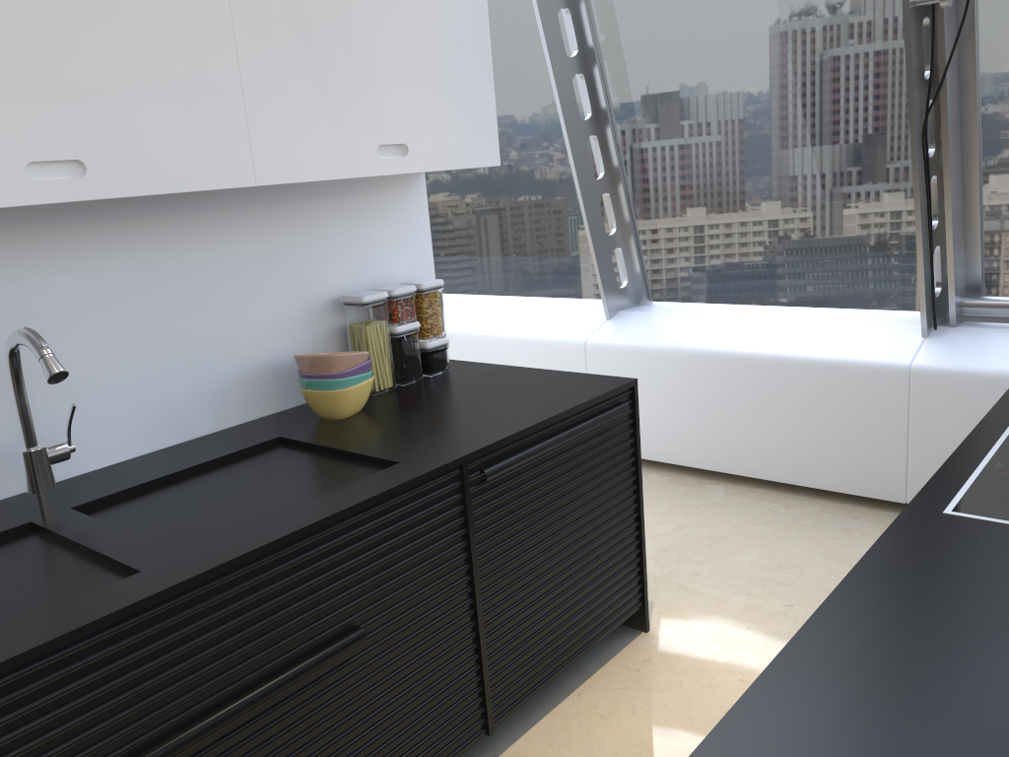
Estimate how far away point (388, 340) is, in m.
2.793
